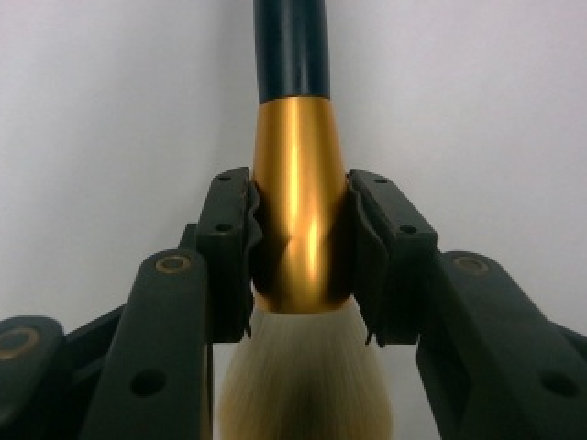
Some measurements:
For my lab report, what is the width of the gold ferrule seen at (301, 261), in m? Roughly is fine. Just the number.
0.02
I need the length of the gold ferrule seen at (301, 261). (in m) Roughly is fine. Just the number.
0.05
